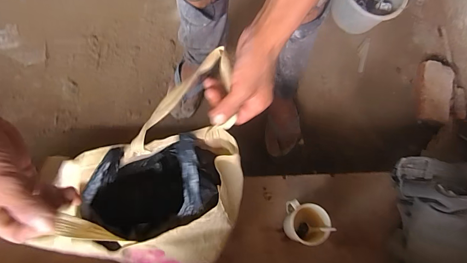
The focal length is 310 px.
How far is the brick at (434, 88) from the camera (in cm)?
105.1
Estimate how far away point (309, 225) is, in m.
0.66
